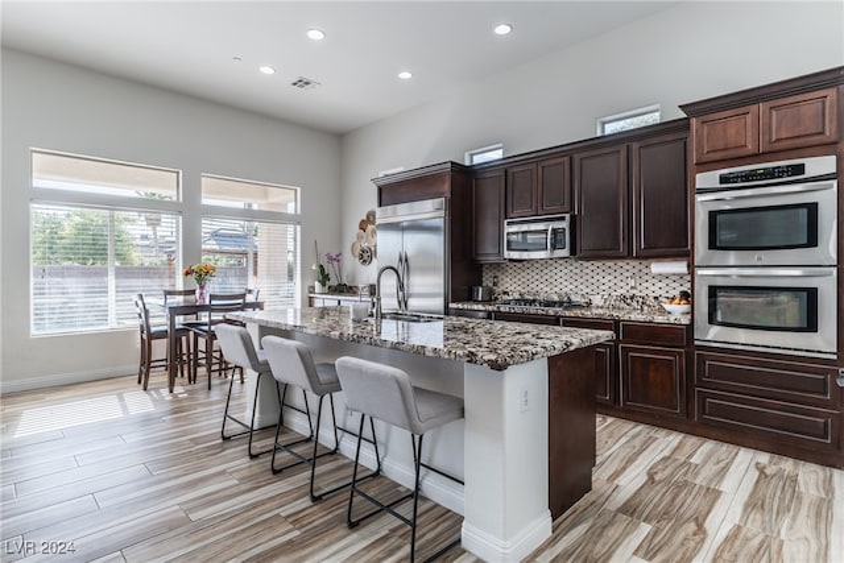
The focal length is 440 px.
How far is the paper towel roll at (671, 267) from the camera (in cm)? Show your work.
Opposite edges: (649, 268), (688, 268)
True size ≈ 32.4 cm
Apparent size = 688 - 649 = 39 px
Depth = focal length · true size / apparent size = 440 · 32.4 / 39 = 365.5 cm
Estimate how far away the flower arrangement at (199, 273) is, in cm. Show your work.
Opposite edges: (183, 271), (216, 271)
True size ≈ 37.8 cm
Apparent size = 216 - 183 = 33 px
Depth = focal length · true size / apparent size = 440 · 37.8 / 33 = 504.0 cm
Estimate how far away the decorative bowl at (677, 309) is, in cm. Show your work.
Opposite edges: (661, 304), (690, 306)
True size ≈ 23.1 cm
Apparent size = √((690 - 661)² + (306 - 304)²) = 29 px
Depth = focal length · true size / apparent size = 440 · 23.1 / 29 = 350.5 cm
